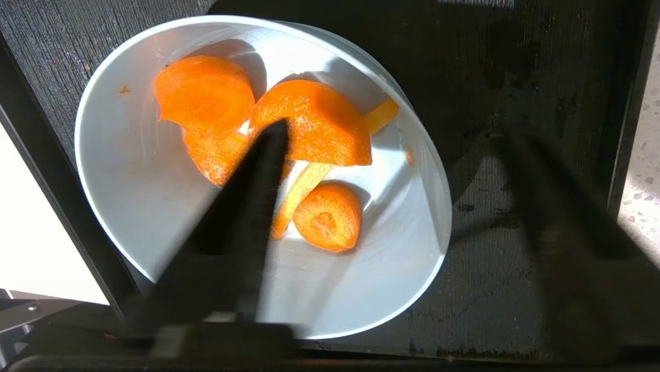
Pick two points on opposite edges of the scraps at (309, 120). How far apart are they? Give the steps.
Physical span ≈ 4.2 cm
Edge pixels: (253, 113), (369, 129)
Span in pixels = √((369 − 253)² + (129 − 113)²) = 117 px
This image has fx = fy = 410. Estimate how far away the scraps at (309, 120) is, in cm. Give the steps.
Depth = focal length × physical span ÷ span in pixels = 410 × 4.2 ÷ 117 = 14.7 cm
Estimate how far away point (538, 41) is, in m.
0.136
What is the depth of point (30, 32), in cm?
16.3
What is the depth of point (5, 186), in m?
0.208
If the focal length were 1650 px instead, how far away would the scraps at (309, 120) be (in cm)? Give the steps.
Depth = focal length × physical span ÷ span in pixels = 1650 × 4.2 ÷ 117 = 59.2 cm
